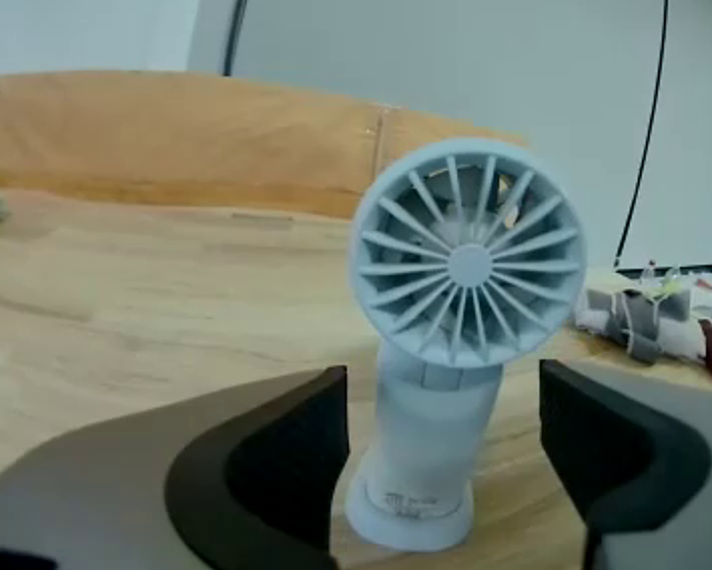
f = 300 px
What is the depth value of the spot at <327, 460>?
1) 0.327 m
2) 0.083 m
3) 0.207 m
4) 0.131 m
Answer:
2
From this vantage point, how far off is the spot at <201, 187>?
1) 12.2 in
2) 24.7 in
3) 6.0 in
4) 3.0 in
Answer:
2
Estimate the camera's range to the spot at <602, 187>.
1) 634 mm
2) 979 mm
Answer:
2
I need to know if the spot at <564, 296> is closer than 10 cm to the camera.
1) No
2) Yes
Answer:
2
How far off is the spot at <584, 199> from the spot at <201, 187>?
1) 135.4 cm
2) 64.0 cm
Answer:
1
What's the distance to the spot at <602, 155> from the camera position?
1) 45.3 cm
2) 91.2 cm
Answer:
2
